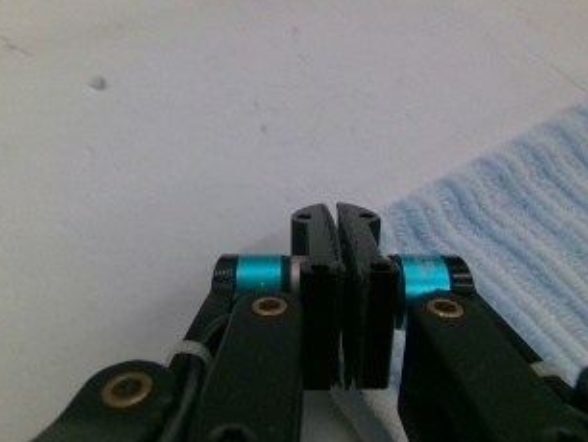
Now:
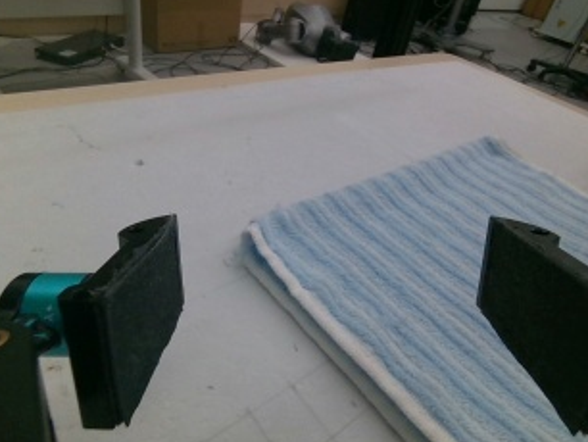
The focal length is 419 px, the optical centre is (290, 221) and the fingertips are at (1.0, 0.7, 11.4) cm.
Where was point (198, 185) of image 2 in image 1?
[207, 135]
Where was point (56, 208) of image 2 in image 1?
out of view
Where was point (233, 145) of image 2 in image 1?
[270, 46]
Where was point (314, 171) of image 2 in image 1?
[412, 108]
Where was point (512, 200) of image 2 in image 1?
out of view
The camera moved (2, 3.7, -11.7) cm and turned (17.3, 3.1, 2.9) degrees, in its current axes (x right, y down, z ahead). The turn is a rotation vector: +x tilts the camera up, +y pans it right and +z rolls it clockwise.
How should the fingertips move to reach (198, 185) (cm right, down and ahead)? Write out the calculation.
Same point in image 1: (207, 135)
Lens distortion: small
With the camera's turn undone = (207, 135) rotated by (-17.3, -3.1, -2.9) degrees = (183, 267)
Parallax in y = 267 − 185 = 82 px
Pixels from centre = 267 − 221 = 46 px
Depth = (focal length × move down − pixels from centre × move ahead) ÷ parallax = (419 × 3.7 − 46 × (-11.7)) ÷ 82 = (1550.3 − (-538.2)) ÷ 82 = 2088.5 ÷ 82 = 25.5 cm
Right of the camera = (x − centre x) × depth ÷ focal length = (198 − 290) × 25.5 ÷ 419 = -5.6 cm
Down from the camera = (y − centre y) × depth ÷ focal length = (185 − 221) × 25.5 ÷ 419 = -2.2 cm
From the fingertips = (right, down, depth) − fingertips = (-5.6, -2.2, 25.5) − (1.0, 0.7, 11.4) = (-6.6, -2.9, 14.1) cm
Between the fingers? no
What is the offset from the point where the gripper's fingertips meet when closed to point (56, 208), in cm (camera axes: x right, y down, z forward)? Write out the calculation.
Same point in image 1: out of view, so can't triangulate
Depth ≈ 21.8 cm
Right of the camera = (x − centre x) × depth ÷ focal length = (56 − 290) × 21.8 ÷ 419 = -12.2 cm
Down from the camera = (y − centre y) × depth ÷ focal length = (208 − 221) × 21.8 ÷ 419 = -0.7 cm
From the fingertips = (right, down, depth) − fingertips = (-12.2, -0.7, 21.8) − (1.0, 0.7, 11.4) = (-13.2, -1.4, 10.4) cm
Between the fingers? no
